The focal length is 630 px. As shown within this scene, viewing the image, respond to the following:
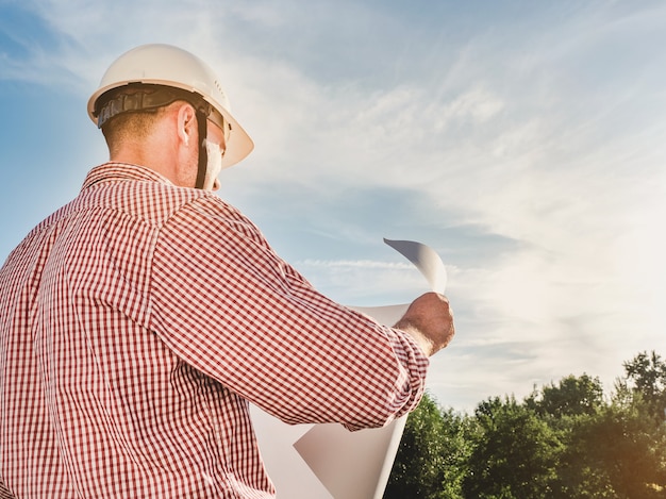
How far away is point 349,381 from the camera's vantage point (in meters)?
1.82

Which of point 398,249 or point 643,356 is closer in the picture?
point 398,249

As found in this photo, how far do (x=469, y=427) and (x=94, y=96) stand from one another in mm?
50466

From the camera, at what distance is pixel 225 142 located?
2775 mm

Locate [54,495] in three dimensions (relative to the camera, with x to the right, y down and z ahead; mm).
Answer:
(-813, 718, 1849)

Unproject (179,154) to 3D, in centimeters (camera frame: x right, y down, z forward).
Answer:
(-58, -36, 240)

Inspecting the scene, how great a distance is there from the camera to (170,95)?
2.53 metres

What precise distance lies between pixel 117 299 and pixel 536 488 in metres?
43.3

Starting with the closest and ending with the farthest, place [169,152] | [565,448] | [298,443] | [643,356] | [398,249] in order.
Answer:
[169,152] < [398,249] < [298,443] < [565,448] < [643,356]

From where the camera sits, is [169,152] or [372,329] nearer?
[372,329]

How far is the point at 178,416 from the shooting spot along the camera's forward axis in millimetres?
1799

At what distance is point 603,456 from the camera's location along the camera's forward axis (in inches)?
1694

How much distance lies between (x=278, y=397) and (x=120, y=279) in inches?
22.1

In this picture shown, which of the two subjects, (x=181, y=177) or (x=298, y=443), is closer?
(x=181, y=177)

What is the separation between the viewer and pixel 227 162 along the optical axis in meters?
4.31

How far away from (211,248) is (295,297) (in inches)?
11.2

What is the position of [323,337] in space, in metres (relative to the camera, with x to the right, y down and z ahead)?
(-0.03, 0.25, 1.83)

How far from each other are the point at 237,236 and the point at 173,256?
0.64 ft

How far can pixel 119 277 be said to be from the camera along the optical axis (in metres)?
1.81

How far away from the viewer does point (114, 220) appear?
1907 millimetres

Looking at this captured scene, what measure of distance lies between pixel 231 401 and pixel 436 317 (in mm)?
815

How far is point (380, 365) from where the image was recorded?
185cm

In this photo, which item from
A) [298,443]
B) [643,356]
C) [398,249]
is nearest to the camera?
[398,249]
